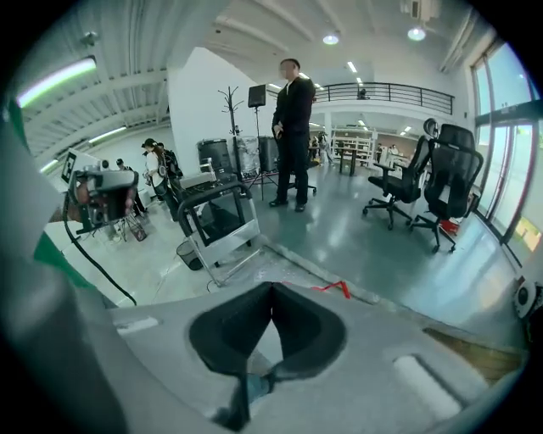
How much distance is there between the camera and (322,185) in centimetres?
239.8

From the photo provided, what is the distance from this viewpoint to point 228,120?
2.29m

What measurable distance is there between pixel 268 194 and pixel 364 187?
1.90 m

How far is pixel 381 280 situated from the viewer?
0.67 metres

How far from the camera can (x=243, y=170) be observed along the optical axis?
2.69 m

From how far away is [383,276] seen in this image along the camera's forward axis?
0.69 metres

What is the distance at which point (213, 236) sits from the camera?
1.15 metres

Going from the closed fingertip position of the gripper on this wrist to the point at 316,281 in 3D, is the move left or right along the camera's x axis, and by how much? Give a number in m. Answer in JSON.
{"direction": "right", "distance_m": 0.323}

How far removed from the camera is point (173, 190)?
1.73m

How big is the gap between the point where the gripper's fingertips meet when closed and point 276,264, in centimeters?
99.3

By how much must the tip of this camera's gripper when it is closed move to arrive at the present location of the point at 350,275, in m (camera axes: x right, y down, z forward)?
(0.536, 0.345, 0.659)

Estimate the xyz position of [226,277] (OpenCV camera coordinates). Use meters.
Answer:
(-0.371, 0.474, 0.922)

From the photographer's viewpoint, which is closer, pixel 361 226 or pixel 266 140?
pixel 361 226

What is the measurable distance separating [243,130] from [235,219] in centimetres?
249.4

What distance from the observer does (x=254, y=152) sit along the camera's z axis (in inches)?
107.57

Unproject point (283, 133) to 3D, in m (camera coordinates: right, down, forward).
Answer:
(0.105, -0.919, 1.252)

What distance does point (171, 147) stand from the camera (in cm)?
351.1

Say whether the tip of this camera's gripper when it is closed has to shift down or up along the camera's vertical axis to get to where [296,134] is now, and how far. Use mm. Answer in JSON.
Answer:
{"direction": "up", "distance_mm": 917}

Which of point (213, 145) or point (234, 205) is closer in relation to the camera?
point (234, 205)

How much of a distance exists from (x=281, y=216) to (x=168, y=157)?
2.05 metres

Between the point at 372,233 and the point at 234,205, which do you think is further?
the point at 234,205

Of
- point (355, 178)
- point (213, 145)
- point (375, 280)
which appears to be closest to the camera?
point (375, 280)

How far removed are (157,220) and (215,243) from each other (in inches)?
105.34

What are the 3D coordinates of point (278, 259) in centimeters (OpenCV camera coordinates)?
(4.0, 36.8, 108.2)

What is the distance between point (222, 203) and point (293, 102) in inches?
61.57

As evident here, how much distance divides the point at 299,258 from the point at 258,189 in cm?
171.9

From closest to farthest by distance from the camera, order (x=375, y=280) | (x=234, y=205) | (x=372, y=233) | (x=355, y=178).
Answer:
(x=375, y=280)
(x=372, y=233)
(x=234, y=205)
(x=355, y=178)
